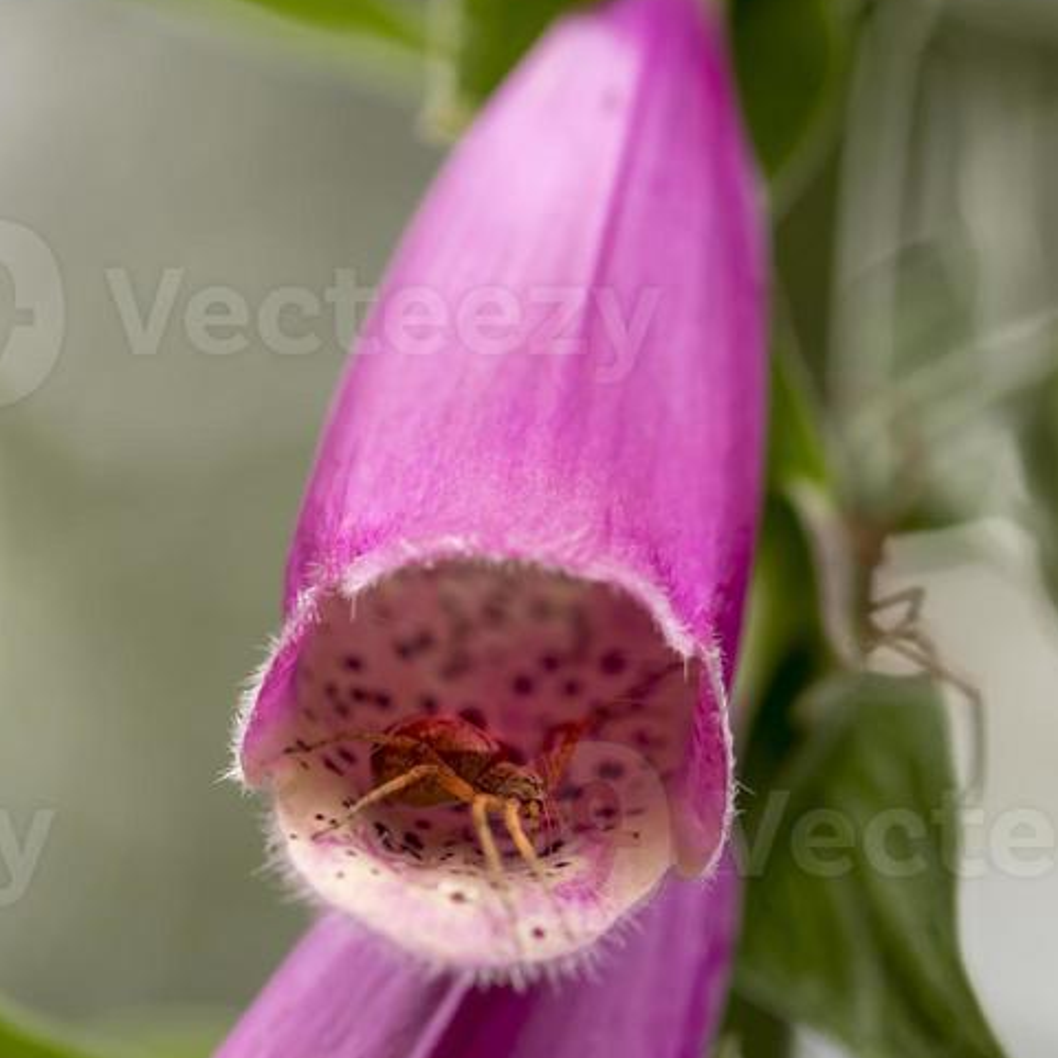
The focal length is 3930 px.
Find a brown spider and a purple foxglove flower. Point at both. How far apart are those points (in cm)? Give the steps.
Brown spider: pixel (465, 775), depth ≈ 15.6 cm
Purple foxglove flower: pixel (537, 511), depth ≈ 15.4 cm
Difference in the image plane ≈ 1.1 cm
Depth difference = 15.6 - 15.4 = 0.2 cm
Straight-line distance = √(difference in the image plane² + depth difference²) = √(1.1² + 0.2²) = 1.1 cm
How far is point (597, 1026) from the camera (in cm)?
16.7
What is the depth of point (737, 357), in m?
0.167
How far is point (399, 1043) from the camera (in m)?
0.164
